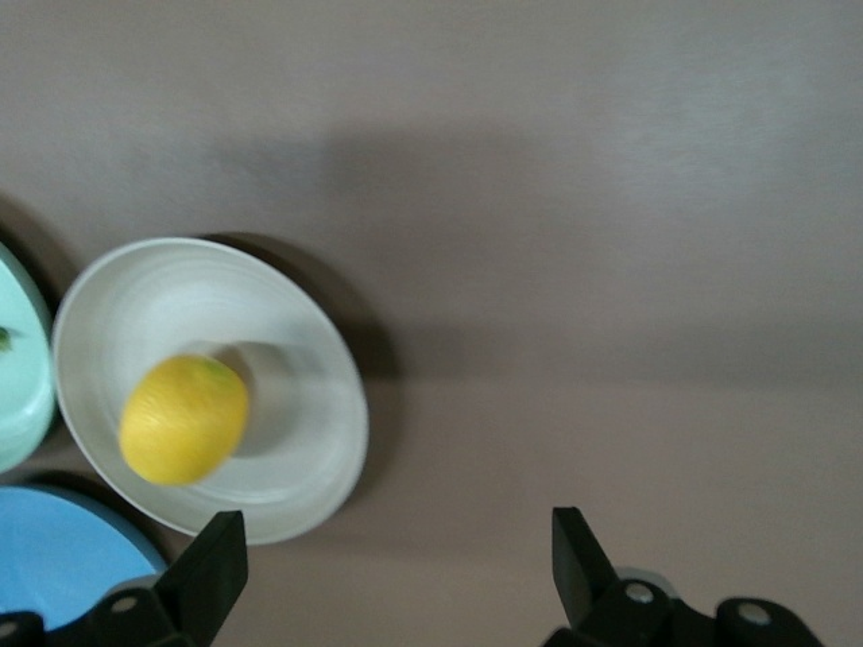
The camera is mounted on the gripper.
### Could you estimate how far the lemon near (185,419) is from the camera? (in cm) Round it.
The depth is 27 centimeters.

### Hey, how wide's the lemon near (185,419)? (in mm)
Somewhere near 61 millimeters.

